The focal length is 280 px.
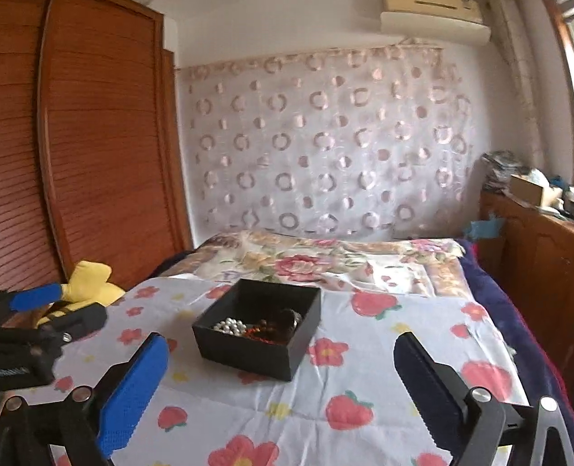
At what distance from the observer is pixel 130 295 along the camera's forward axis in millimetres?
490

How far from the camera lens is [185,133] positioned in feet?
7.164

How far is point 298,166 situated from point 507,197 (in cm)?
153.4

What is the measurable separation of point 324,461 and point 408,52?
7.509 ft

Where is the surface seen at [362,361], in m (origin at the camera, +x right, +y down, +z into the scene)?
(0.091, 0.150, 0.296)

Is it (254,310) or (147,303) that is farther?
(147,303)

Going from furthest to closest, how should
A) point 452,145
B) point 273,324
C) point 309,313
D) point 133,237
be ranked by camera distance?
1. point 452,145
2. point 133,237
3. point 273,324
4. point 309,313

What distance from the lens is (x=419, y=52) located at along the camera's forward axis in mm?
1586

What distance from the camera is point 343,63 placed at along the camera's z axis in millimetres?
1764

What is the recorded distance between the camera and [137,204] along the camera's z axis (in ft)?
3.642

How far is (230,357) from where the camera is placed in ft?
0.968

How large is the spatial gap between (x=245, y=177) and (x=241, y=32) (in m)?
1.273

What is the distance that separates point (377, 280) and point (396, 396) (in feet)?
2.611

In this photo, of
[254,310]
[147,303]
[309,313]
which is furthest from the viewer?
[147,303]

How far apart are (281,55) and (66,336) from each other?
88.63 inches

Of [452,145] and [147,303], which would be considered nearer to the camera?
[147,303]

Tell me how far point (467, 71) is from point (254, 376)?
2.364 metres

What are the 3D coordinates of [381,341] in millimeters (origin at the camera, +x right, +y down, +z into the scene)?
(123, 138, 325)

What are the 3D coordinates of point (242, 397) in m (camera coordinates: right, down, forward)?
(-0.047, 0.173, 0.255)

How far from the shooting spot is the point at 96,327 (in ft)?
0.461

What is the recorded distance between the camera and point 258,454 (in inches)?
7.33

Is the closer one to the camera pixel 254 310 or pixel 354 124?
pixel 254 310

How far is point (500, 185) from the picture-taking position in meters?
1.537
